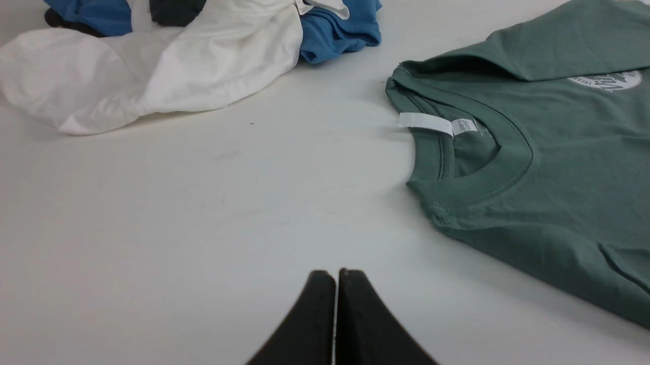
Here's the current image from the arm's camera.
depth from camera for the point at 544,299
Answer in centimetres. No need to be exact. 28 cm
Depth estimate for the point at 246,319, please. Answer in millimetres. 272 mm
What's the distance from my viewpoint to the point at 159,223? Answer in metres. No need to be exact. 0.33 m
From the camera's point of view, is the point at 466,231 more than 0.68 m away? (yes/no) no
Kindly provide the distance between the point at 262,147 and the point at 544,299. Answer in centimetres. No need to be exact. 24 cm
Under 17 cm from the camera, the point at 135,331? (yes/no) no
